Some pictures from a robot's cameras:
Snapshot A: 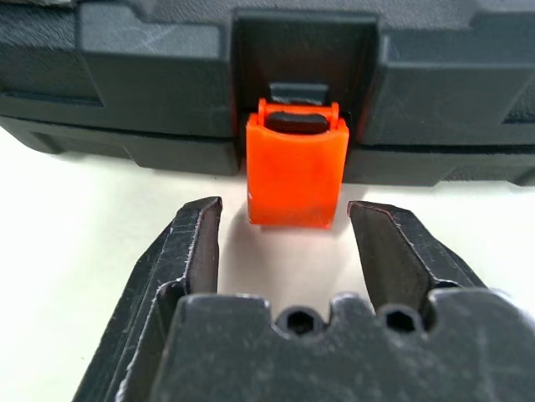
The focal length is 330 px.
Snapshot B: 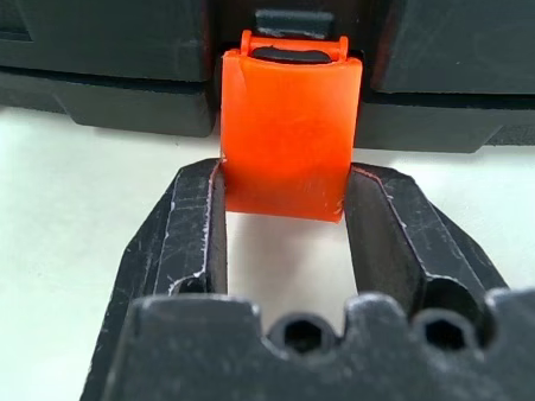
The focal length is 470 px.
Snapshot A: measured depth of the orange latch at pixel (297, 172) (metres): 0.094
